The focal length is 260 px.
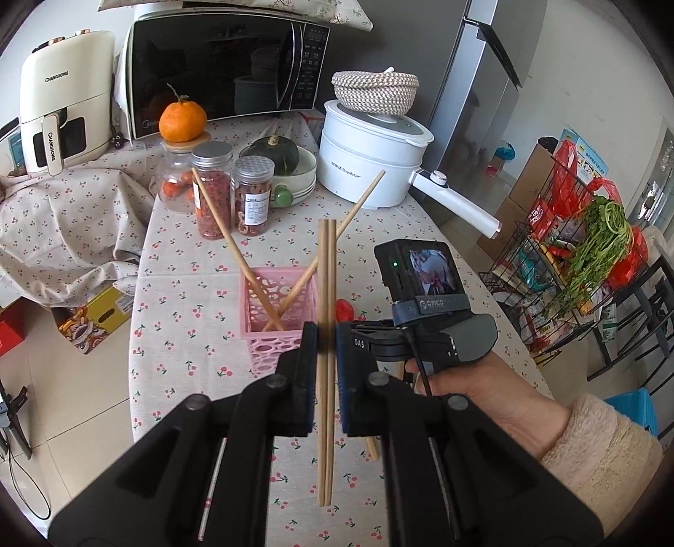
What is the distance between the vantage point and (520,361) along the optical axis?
0.33m

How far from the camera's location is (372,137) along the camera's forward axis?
40.7 cm

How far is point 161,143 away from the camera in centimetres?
41.6

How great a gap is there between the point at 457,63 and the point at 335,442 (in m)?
0.76

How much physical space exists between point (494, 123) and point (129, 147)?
3.847 feet

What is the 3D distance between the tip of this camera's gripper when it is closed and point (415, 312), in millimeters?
87

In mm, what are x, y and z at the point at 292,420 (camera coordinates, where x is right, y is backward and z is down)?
(-10, -65, 45)

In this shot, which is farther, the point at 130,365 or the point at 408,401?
the point at 130,365

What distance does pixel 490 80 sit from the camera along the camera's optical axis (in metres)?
0.48

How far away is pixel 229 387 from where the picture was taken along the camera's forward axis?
248 mm

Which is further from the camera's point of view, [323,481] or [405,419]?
[323,481]

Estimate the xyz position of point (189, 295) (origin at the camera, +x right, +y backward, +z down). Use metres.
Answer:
(-0.182, -0.312, 0.041)

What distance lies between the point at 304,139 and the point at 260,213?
409 millimetres

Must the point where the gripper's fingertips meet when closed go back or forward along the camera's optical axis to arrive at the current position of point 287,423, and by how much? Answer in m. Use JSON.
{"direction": "back", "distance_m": 0.066}

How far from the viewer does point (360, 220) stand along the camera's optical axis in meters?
0.50

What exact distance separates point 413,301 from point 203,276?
0.28m

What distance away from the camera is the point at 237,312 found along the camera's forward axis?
0.31 m

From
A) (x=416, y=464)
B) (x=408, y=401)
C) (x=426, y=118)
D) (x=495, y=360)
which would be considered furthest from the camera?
(x=426, y=118)

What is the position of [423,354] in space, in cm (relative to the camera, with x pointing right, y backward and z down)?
(7.3, -17.6, 6.7)

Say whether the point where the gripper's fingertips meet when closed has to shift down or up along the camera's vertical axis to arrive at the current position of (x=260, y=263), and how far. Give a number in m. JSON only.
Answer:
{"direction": "up", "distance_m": 0.037}

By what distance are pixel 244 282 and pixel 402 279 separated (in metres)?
0.14

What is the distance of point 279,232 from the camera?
0.43 meters

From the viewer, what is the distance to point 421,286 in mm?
197

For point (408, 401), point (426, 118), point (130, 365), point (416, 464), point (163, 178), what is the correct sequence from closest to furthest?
point (416, 464) → point (408, 401) → point (130, 365) → point (163, 178) → point (426, 118)

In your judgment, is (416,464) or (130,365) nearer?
(416,464)

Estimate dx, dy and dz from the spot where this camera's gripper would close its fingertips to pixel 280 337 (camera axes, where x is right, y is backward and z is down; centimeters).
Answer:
(-3.6, -7.2, 2.5)

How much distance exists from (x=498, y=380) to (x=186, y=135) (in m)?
0.49
